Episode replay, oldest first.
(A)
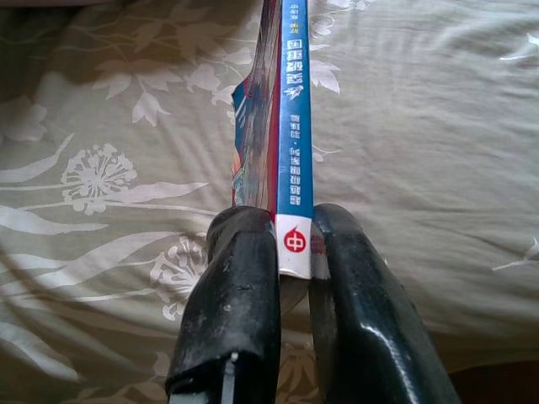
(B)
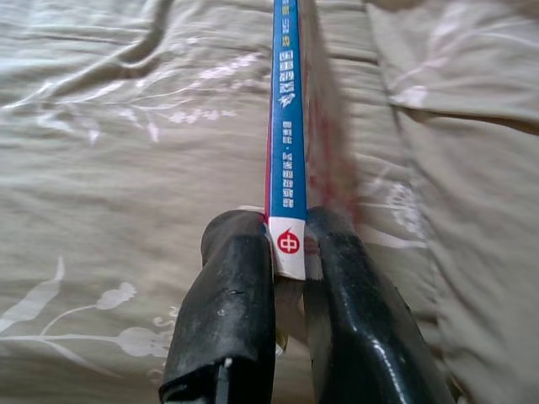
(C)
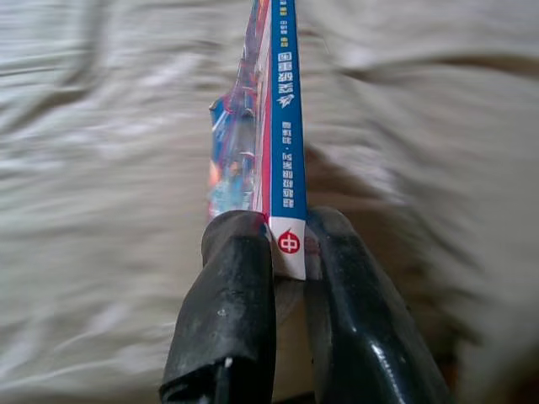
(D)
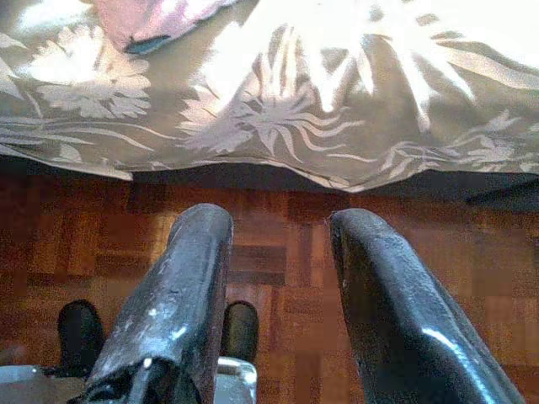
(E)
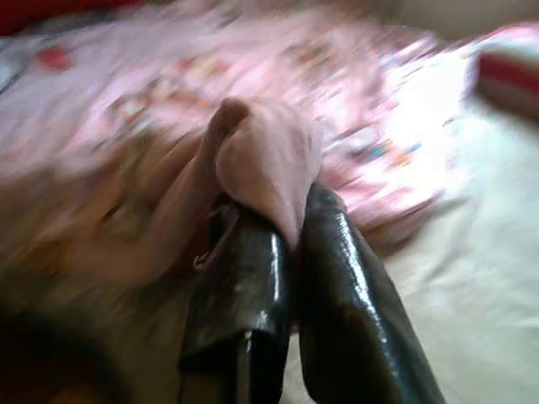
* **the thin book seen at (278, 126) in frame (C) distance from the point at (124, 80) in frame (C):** 34.5 cm.
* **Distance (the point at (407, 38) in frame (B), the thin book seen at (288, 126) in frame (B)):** 31.0 cm.
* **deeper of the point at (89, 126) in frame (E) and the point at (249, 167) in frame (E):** The point at (89, 126) in frame (E).
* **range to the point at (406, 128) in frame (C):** 28.5 cm.
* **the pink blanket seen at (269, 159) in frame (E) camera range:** 6.8 cm.
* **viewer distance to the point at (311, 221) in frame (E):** 6.5 cm.
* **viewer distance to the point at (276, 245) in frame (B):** 8.7 cm.
